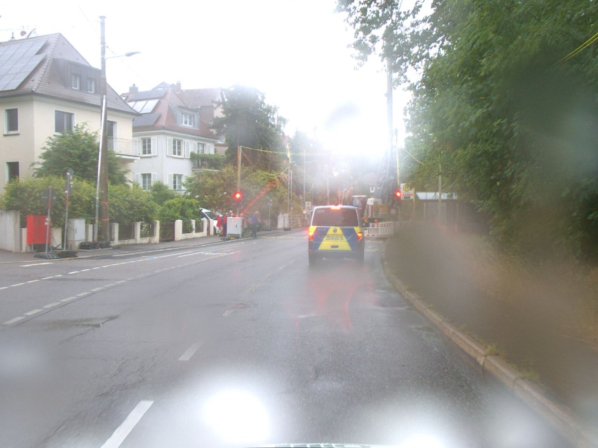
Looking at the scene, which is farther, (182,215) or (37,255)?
(182,215)

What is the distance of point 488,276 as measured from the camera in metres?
11.9

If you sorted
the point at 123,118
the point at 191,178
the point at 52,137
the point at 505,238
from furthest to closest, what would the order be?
the point at 191,178 > the point at 123,118 > the point at 52,137 > the point at 505,238

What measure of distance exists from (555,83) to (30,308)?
28.4 ft

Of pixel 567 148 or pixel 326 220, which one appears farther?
pixel 326 220

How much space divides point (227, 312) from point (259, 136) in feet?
186

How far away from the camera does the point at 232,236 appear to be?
4119 cm

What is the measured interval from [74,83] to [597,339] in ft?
123

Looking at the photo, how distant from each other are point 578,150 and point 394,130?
219ft

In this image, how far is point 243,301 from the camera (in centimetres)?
1099

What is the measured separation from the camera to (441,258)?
1871 centimetres

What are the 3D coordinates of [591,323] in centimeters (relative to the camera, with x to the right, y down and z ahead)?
(368, 119, 764)

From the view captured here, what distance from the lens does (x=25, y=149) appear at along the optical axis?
116ft

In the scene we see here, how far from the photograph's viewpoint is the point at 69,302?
10620 mm

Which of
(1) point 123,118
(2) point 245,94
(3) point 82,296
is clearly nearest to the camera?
(3) point 82,296

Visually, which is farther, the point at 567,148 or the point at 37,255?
the point at 37,255

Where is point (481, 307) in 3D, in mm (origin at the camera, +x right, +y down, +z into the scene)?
(2921, 1280, 9696)

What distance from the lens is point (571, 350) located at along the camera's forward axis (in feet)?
21.5

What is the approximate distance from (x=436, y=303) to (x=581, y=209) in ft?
12.3

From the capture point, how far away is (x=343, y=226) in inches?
772

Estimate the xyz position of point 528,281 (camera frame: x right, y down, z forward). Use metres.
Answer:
(3.79, 0.91, 10.00)

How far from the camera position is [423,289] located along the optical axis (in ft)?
39.7

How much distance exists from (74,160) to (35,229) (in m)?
10.8
